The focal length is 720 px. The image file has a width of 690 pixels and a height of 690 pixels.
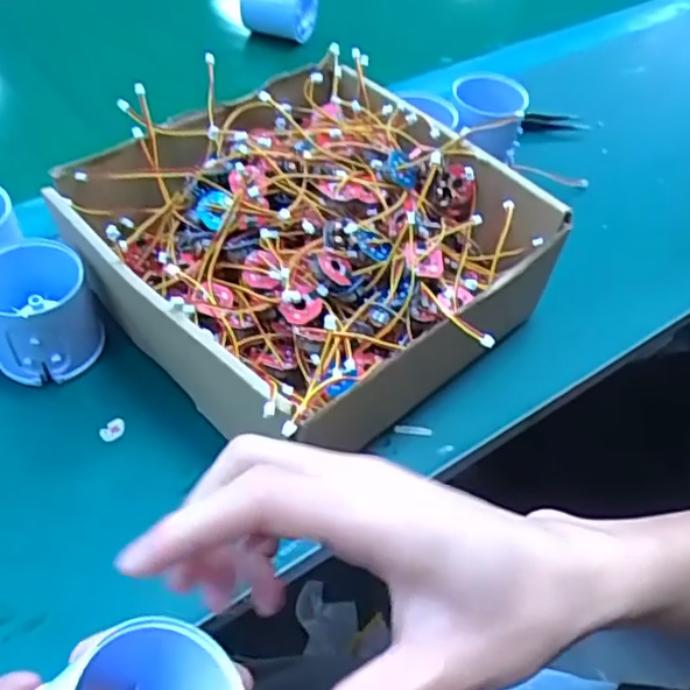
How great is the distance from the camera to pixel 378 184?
379 millimetres

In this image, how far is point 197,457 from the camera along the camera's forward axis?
34.8 centimetres

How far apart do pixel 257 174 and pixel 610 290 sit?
0.755 ft

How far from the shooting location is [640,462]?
75.4cm

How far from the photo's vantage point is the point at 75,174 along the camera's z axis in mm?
372

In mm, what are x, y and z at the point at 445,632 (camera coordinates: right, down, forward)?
(29, 84, 211)

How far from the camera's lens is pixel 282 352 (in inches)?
14.25

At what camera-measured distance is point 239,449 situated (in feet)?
0.753

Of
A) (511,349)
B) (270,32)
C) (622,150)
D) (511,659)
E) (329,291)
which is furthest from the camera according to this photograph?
(270,32)

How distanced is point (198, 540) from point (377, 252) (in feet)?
0.656

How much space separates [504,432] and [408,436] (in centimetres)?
5.1

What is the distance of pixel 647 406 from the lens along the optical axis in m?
0.759

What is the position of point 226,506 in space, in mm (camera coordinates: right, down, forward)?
(-33, 45, 203)

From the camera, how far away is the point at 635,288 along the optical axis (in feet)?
1.499

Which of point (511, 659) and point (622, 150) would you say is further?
point (622, 150)

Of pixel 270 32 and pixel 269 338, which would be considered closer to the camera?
pixel 269 338

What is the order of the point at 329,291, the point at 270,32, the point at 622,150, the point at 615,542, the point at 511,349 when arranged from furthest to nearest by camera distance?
the point at 270,32 → the point at 622,150 → the point at 511,349 → the point at 329,291 → the point at 615,542

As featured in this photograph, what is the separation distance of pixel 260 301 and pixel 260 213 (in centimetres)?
5.0

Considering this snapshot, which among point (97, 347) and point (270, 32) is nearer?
point (97, 347)

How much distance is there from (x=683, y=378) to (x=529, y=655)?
61.8 cm

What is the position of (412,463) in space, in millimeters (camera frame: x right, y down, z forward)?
(33, 59, 360)

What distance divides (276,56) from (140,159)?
0.312 metres

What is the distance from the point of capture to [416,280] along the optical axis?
1.165ft
